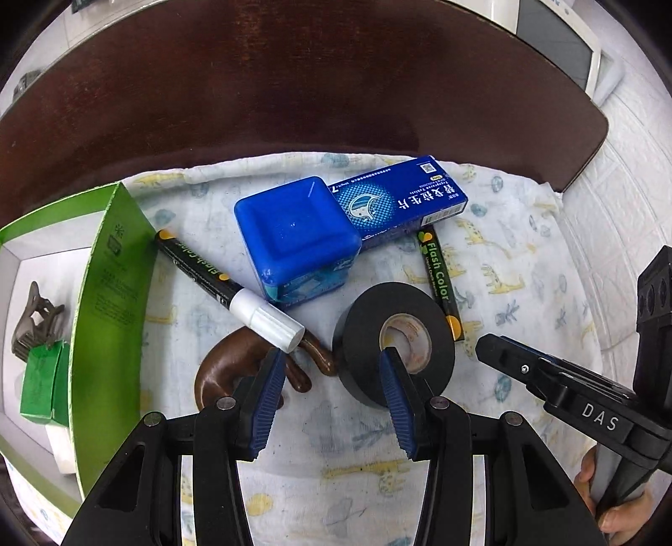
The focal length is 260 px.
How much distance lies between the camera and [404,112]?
0.517 ft

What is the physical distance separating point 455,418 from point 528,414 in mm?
158

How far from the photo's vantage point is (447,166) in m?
0.204

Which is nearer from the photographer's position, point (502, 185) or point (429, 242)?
point (429, 242)

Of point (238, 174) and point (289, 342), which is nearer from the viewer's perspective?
point (289, 342)

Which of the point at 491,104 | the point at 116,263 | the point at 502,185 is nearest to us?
the point at 116,263

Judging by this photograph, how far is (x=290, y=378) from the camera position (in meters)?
0.138

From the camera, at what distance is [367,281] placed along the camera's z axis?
176 millimetres

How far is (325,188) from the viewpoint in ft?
0.439

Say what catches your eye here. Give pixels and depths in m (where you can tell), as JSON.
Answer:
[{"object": "hair clip", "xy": [35, 318]}, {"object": "brown wooden massager", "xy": [235, 370], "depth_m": 0.132}, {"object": "blue square tub", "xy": [293, 239], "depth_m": 0.120}, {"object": "green box", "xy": [113, 303], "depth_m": 0.109}, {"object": "long blue carton", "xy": [402, 201], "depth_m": 0.170}, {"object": "white cap", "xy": [266, 321], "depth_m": 0.126}]

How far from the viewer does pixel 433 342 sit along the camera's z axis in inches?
5.66

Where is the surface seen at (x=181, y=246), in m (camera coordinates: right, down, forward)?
(-0.104, -0.027, 0.152)

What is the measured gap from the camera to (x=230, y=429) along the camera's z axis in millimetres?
67

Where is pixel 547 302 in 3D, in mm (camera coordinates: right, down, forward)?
(210, 16, 192)

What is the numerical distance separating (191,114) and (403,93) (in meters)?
0.150

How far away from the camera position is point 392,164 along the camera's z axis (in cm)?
19.4

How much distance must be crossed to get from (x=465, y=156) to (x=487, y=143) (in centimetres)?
2.8

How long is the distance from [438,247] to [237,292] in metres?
0.140
